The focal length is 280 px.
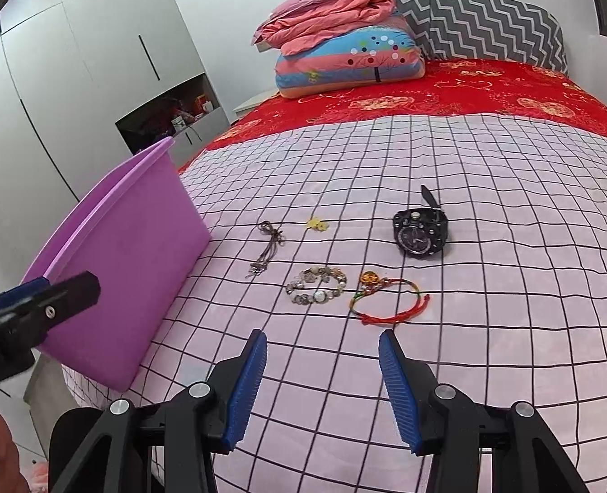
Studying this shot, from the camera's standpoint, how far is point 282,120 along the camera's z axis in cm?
94.2

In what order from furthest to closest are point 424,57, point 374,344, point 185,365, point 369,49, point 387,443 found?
point 424,57
point 369,49
point 185,365
point 374,344
point 387,443

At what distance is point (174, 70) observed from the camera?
1.749 m

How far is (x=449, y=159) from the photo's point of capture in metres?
0.433

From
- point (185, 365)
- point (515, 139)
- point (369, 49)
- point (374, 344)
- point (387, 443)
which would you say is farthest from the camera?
point (369, 49)

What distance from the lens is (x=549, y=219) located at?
0.264 m

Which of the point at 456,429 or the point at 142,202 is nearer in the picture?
the point at 456,429

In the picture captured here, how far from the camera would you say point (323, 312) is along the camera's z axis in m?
0.289

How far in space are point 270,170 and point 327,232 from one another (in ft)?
0.919

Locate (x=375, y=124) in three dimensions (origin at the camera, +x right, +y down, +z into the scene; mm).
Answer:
(175, -311, 638)

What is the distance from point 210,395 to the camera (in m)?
0.072

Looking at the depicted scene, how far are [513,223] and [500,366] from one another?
0.200m

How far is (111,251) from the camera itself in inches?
10.92

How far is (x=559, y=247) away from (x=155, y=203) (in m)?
0.528

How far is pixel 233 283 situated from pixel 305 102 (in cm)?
97.3

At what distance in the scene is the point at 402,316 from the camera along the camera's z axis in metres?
0.246

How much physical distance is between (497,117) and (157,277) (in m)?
0.802

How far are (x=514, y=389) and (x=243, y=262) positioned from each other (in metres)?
0.365

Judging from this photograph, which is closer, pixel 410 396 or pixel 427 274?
pixel 410 396

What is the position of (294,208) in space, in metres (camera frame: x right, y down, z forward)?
(-0.015, -0.063, 0.452)

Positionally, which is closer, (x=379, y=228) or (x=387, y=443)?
(x=387, y=443)

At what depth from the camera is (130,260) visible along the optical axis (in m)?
0.306

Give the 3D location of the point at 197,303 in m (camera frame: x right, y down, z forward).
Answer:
(-0.147, 0.075, 0.358)
